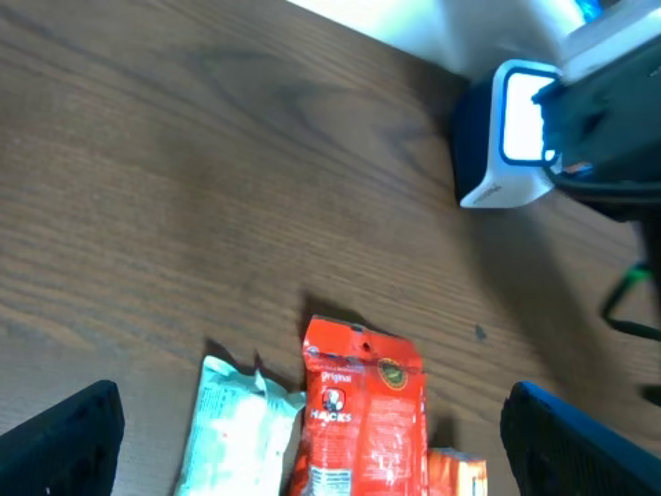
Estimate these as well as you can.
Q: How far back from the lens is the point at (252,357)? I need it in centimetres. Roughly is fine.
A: Somewhere near 35 cm.
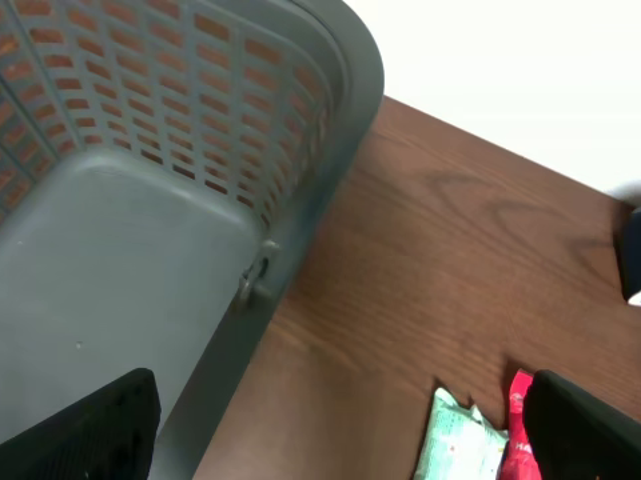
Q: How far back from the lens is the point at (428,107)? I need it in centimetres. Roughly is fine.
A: Somewhere near 58 cm.
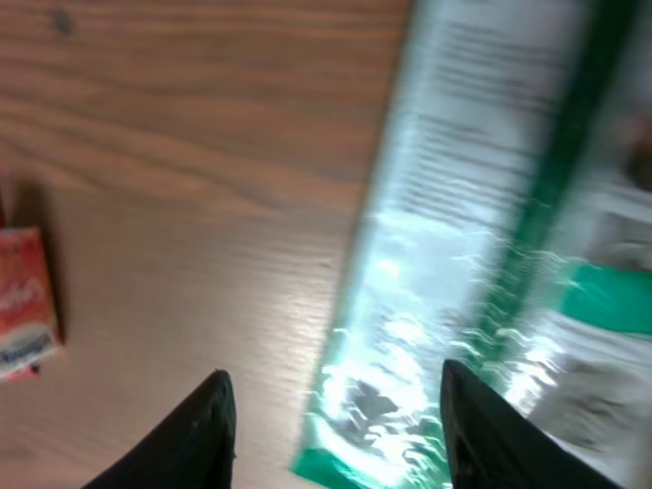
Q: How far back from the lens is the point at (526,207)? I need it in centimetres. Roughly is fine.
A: Somewhere near 17 cm.
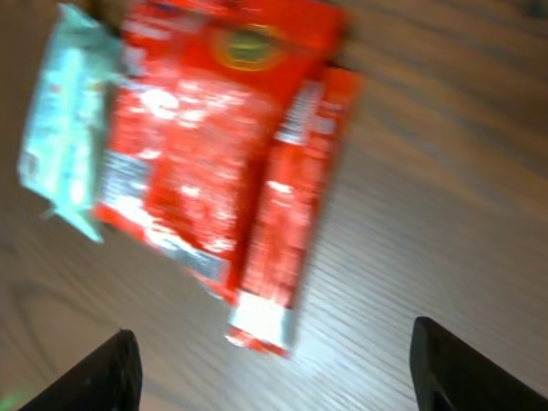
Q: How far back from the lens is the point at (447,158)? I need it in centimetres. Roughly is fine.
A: Somewhere near 19 cm.
